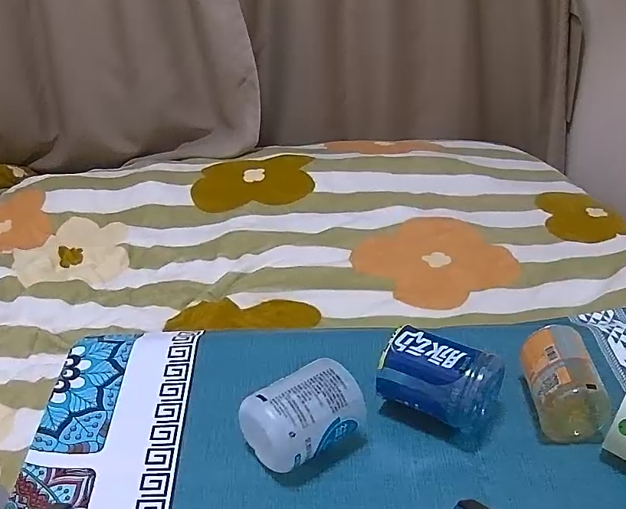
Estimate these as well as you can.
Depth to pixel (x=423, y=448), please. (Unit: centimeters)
41.2 centimeters.
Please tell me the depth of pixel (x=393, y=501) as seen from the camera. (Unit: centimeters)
Depth: 37.1 centimeters.
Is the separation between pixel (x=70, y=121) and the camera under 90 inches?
Yep
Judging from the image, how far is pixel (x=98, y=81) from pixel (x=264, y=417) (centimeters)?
It comes to 128.8 centimeters.
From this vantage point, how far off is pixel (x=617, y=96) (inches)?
Its depth is about 49.9 inches.
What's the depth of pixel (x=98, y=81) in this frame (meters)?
Close to 1.396 meters.
